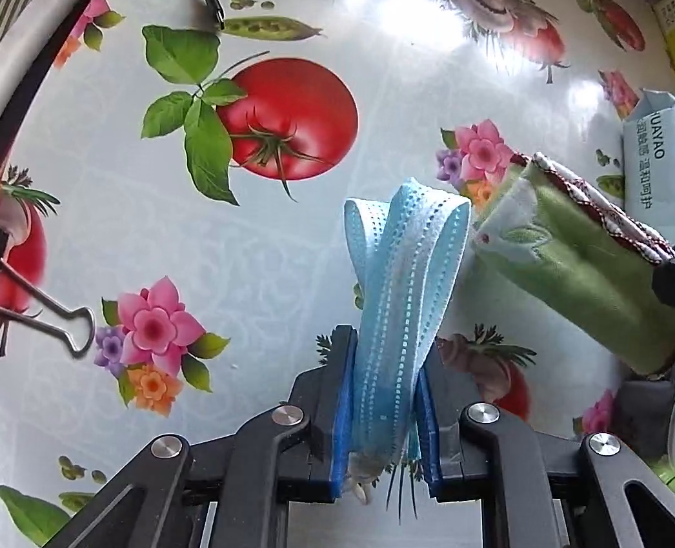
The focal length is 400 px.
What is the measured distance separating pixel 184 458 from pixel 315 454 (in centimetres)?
2.7

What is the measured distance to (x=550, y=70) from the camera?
0.709ft

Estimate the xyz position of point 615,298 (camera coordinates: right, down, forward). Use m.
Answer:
(0.113, 0.013, 0.134)

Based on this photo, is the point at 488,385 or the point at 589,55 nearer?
the point at 488,385

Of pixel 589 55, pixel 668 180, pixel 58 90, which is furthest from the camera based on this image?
pixel 589 55

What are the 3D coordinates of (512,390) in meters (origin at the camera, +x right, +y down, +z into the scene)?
(0.086, 0.061, 0.182)

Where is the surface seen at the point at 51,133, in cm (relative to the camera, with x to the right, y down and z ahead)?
(-14.6, -6.5, 15.2)

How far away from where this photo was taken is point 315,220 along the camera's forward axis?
6.87 inches

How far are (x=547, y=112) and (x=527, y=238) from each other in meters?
0.118

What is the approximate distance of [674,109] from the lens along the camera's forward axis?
0.171 meters

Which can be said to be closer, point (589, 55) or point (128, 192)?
point (128, 192)

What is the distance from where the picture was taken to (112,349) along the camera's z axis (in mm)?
152

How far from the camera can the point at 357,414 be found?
103 mm

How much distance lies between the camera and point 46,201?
0.150 metres

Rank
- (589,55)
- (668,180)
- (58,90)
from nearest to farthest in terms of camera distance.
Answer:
(58,90) < (668,180) < (589,55)

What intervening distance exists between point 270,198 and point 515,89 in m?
0.163

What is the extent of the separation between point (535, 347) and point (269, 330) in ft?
0.440

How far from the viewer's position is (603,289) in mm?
137

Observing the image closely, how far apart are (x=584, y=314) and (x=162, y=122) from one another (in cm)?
20.8

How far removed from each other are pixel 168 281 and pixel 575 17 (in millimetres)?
353

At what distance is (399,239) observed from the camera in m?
0.093

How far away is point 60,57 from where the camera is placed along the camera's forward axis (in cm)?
14.9

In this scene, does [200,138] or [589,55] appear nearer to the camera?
[200,138]
